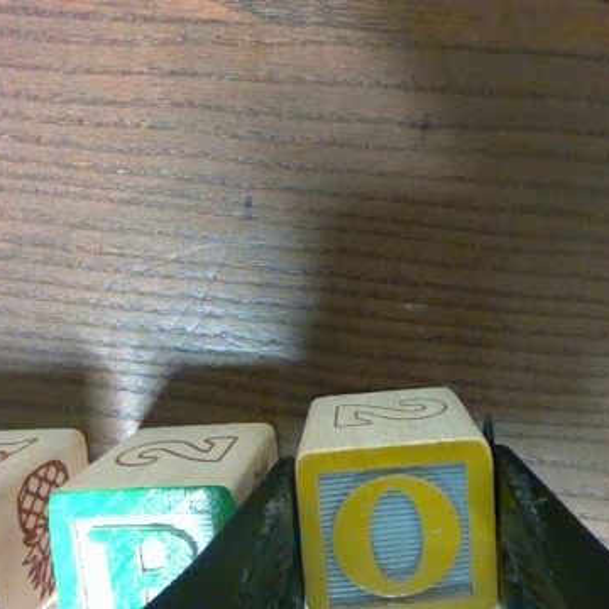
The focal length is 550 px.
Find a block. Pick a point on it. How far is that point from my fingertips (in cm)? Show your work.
Where the fingertips would meet: pixel (381, 503), depth ≈ 9.5 cm
Block: pixel (393, 455), depth ≈ 8.3 cm
Ahead = object depth − fingertip depth = 8.3 − 9.5 = -1.2 cm
Right of the fingertips ≈ 0.2 cm
Down from the fingertips ≈ -1.2 cm
Distance = √(ahead² + right² + down²) = √((-1.2)² + 0.2² + (-1.2)²) = 1.7 cm
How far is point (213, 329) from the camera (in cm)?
11.2
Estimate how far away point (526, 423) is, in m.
0.113
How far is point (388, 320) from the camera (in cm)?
11.1
